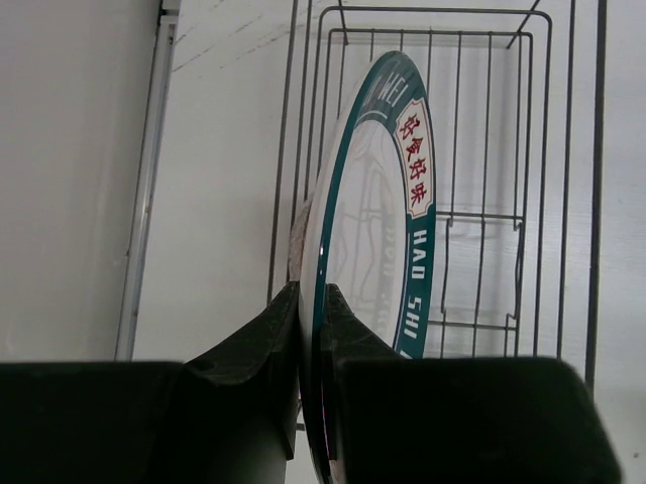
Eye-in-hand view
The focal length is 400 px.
Tell me the distance from the viewpoint to pixel [67, 217].
[1] 39 centimeters
[2] 81 centimeters
[3] 169 centimeters
=> 1
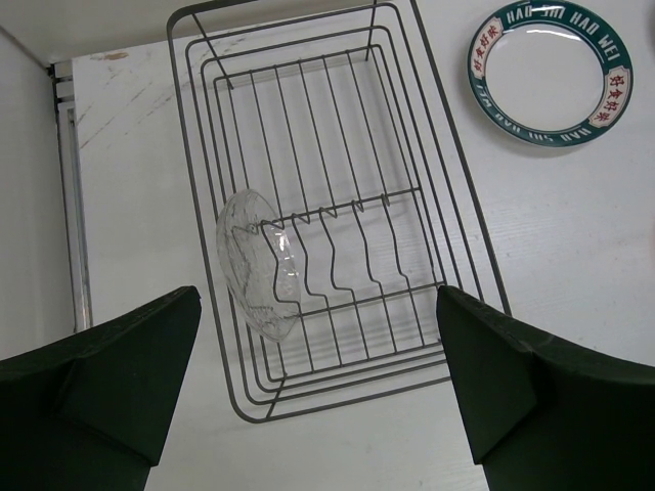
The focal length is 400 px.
Tell me the distance from the viewpoint to pixel [180, 343].
[1] 13 centimeters
[2] 23 centimeters
=> 1
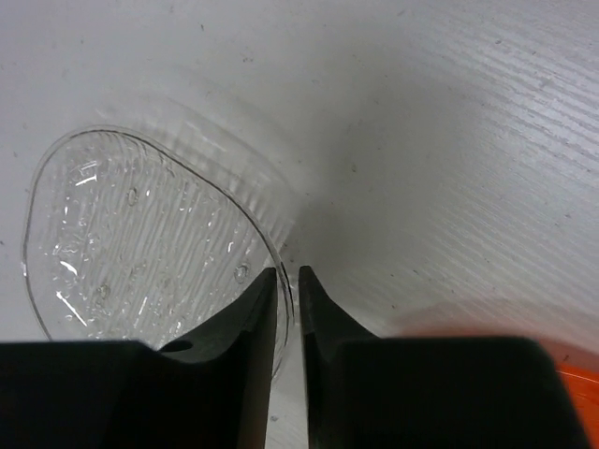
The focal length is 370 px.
Tell me the distance from the viewpoint to pixel [326, 58].
[1] 13 centimeters
[2] 8 centimeters
=> 1
